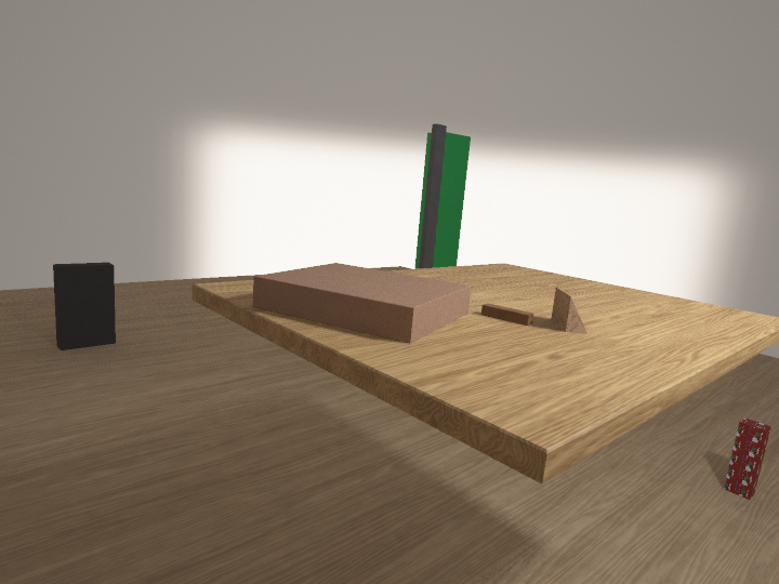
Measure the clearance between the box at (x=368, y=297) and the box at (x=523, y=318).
Approx. 2.1 cm
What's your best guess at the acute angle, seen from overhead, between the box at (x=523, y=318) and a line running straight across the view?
Approx. 36°
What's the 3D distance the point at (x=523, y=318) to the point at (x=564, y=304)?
Approx. 6.5 cm
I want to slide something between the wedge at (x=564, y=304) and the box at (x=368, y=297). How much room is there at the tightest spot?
Approx. 13.6 cm
